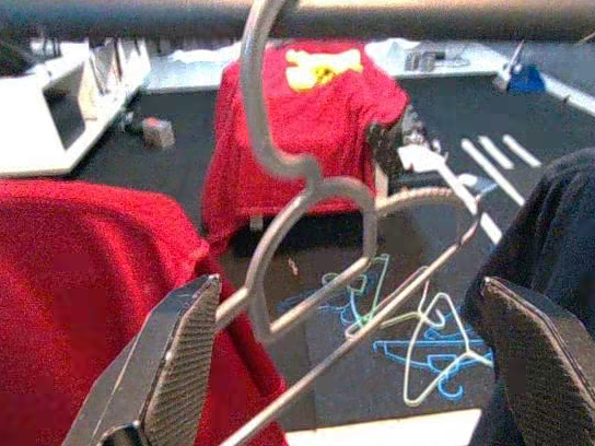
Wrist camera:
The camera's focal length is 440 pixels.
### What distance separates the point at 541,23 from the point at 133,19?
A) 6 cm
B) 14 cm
B

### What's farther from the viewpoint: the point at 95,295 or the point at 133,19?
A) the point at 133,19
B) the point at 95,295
B

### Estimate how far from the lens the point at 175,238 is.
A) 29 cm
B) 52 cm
A

